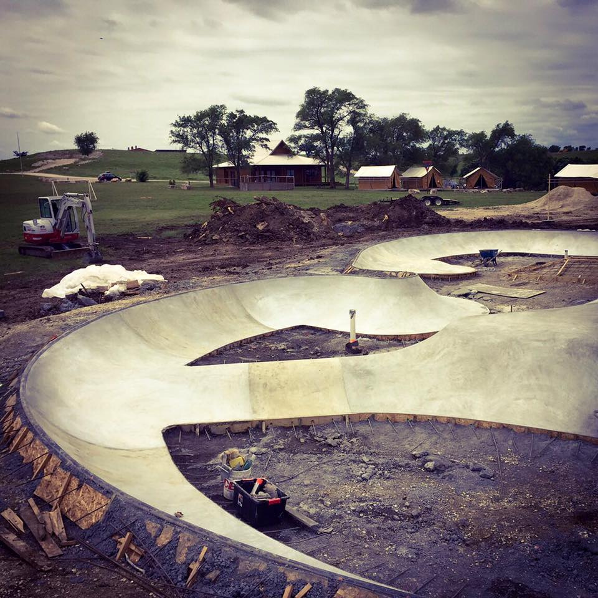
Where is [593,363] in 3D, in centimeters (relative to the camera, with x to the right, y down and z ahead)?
(522, 114, 977)

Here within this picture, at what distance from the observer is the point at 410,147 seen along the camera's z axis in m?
78.7

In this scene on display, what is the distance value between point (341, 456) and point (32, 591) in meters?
5.14

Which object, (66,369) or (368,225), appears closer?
(66,369)

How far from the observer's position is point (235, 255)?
90.2ft

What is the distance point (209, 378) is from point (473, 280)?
15.0 m

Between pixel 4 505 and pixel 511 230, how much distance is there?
92.6ft

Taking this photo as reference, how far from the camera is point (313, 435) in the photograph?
10047 millimetres

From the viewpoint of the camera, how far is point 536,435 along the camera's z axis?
9.41 meters

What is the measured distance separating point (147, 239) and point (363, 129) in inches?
1998

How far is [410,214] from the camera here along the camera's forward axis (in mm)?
35688

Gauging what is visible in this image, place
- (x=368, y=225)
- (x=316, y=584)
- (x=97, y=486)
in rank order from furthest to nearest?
(x=368, y=225) → (x=97, y=486) → (x=316, y=584)

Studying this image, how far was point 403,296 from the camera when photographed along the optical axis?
16344 millimetres

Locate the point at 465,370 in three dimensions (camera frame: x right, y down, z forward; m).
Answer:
(3.22, 1.40, 10.70)

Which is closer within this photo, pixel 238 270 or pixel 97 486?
pixel 97 486

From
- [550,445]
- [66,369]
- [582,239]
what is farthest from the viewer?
[582,239]

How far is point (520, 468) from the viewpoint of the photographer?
341 inches

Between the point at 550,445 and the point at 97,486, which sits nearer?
the point at 97,486

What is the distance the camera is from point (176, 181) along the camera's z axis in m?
74.1

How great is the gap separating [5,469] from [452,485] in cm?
648

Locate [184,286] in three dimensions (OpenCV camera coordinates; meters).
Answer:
(-4.09, -0.45, 19.61)

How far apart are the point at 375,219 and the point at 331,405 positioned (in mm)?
26664

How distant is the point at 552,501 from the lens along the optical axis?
7801 mm
